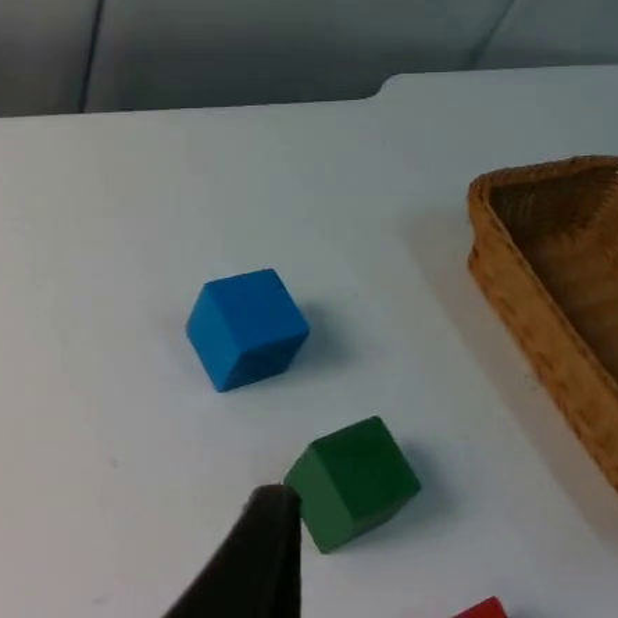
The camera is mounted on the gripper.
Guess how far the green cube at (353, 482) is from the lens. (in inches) 18.1 in
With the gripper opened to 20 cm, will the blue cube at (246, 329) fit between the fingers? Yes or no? yes
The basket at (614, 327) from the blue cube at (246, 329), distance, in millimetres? 333 mm
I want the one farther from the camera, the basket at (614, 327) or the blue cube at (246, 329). the basket
